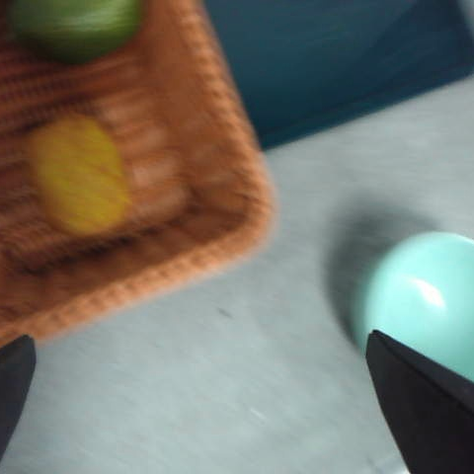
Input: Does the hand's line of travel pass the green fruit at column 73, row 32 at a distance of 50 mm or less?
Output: no
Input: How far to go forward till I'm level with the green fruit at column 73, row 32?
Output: roughly 183 mm
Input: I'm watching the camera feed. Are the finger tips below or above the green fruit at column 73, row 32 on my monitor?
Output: below
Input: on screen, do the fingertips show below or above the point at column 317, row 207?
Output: below
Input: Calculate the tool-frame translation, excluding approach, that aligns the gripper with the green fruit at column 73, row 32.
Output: left by 76 mm / up by 91 mm
